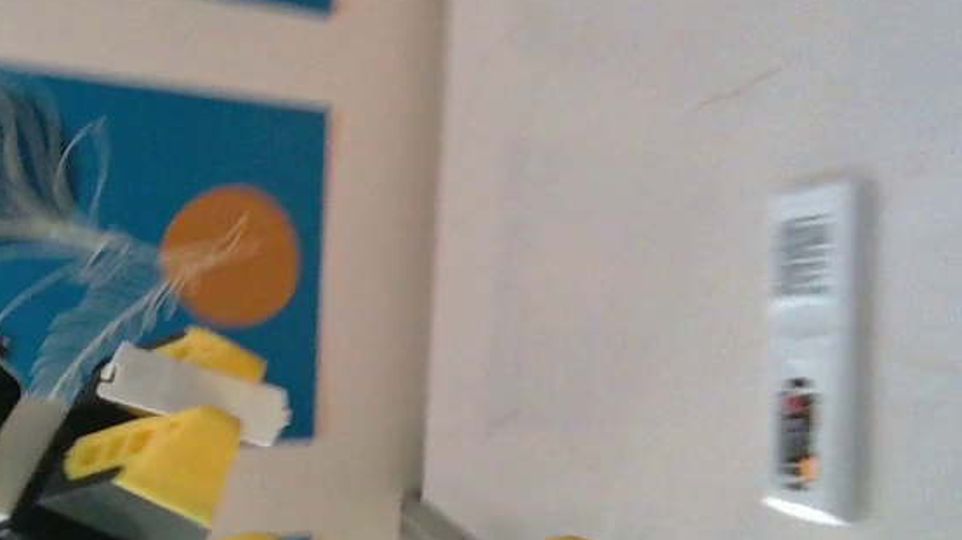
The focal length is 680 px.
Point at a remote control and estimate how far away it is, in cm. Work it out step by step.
Location: (817, 353)
Opposite edges: (815, 521), (821, 183)
Span in pixels = √((821 - 815)² + (521 - 183)²) = 338 px
True span ≈ 18.1 cm
Distance = focal length · true span / span in pixels = 680 · 18.1 / 338 = 36.4 cm
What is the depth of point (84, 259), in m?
0.740
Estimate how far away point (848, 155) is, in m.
0.364
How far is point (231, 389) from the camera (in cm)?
23.5
